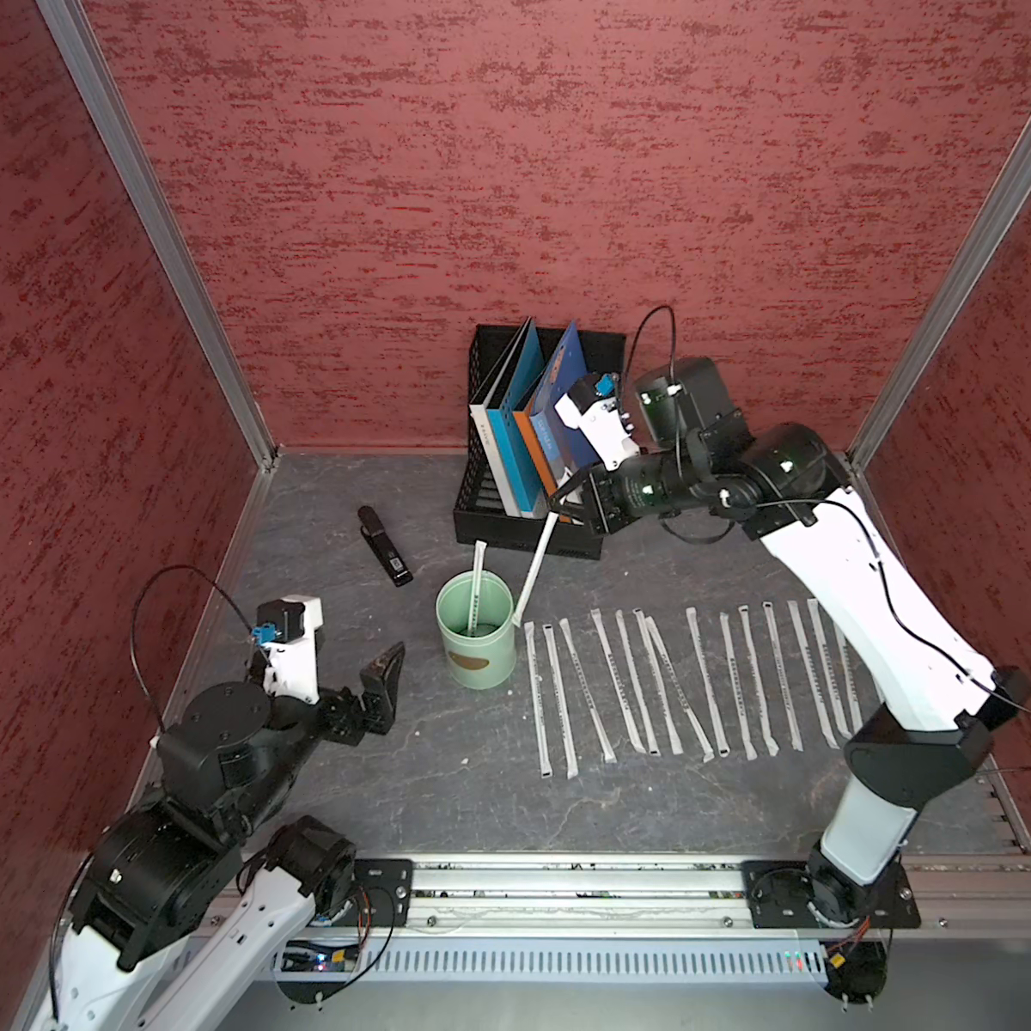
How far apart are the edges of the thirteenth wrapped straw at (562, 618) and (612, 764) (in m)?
0.230
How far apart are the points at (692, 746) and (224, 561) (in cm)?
85.8
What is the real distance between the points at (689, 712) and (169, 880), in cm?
67.6
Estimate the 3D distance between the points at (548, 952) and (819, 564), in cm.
57.4
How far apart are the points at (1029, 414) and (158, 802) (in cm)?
109.3
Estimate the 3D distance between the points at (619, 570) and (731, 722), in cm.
29.7
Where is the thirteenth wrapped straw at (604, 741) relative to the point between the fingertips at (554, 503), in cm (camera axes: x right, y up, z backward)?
7.6, -33.1, -20.3
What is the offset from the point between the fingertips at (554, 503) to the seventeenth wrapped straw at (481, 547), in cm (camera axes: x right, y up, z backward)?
-9.5, -5.9, -18.4
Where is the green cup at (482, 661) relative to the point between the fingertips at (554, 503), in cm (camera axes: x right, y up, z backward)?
-9.4, -21.6, -18.9
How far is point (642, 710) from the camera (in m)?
0.904
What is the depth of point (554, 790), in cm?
83.4
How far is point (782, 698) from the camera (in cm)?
91.8
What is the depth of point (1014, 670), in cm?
45.1
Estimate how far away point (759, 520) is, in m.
0.471
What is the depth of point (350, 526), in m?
1.112
